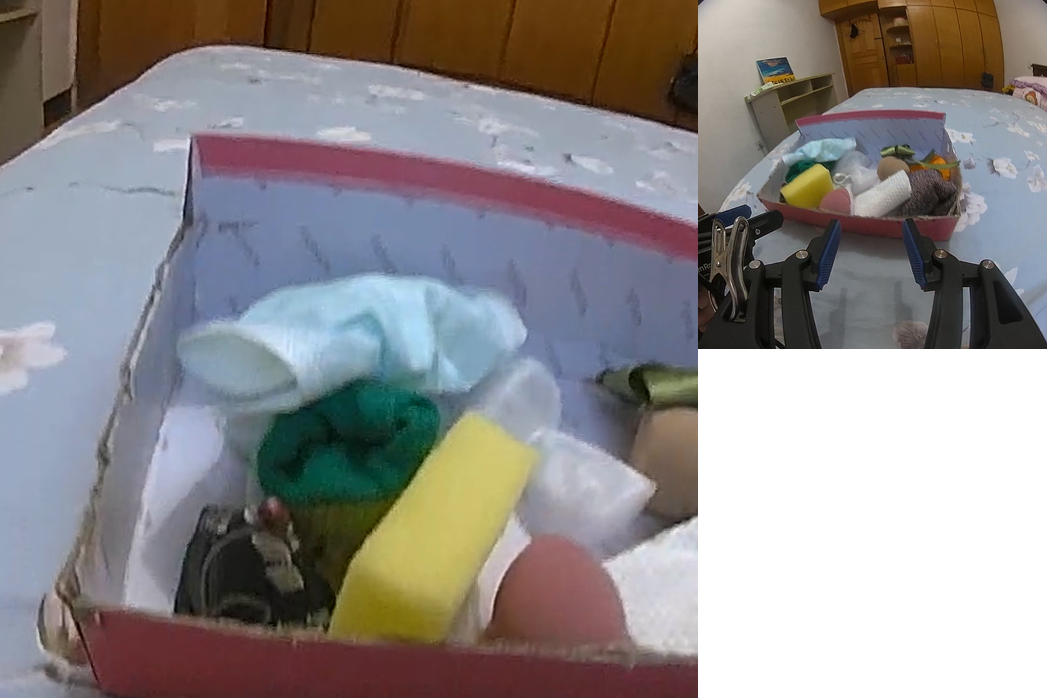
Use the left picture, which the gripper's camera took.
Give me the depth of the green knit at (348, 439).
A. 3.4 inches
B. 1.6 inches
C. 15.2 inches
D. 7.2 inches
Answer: D.
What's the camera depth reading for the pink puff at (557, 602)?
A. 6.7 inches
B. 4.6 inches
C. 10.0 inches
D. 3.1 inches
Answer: A.
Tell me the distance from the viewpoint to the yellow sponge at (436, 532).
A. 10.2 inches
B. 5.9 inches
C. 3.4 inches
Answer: B.
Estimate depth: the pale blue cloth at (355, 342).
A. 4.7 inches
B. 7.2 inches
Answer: B.
